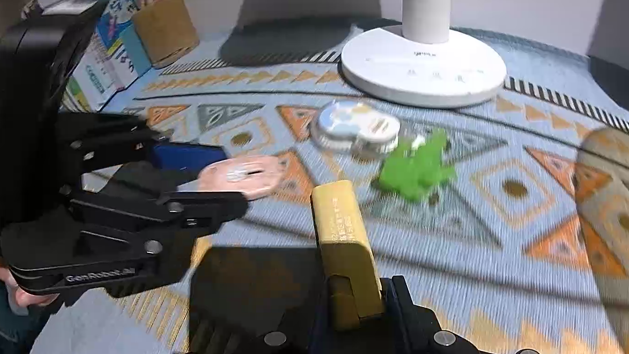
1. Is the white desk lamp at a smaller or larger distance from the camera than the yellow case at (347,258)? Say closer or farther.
Farther.
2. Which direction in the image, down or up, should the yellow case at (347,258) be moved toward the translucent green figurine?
Up.
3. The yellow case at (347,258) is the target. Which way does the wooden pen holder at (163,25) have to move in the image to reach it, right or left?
Right.
